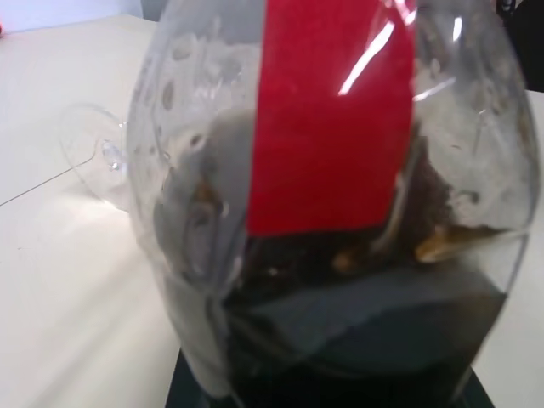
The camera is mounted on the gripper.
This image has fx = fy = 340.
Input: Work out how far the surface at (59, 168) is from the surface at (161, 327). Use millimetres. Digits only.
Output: 166
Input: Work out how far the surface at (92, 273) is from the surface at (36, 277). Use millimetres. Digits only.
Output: 27
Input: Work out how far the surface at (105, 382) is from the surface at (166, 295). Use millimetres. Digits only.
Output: 45
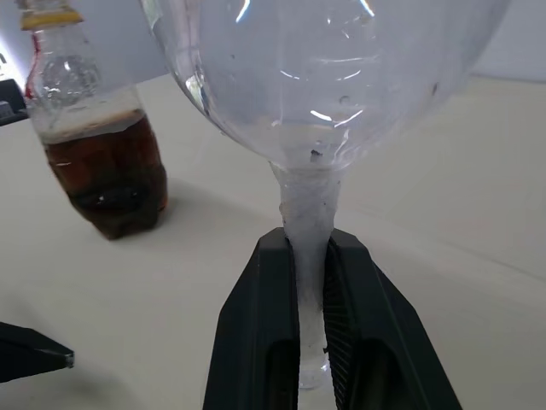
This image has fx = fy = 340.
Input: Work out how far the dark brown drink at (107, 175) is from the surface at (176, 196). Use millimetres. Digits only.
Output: 81
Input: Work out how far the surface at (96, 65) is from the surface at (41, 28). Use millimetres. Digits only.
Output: 34
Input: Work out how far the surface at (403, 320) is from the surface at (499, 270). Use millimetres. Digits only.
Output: 179
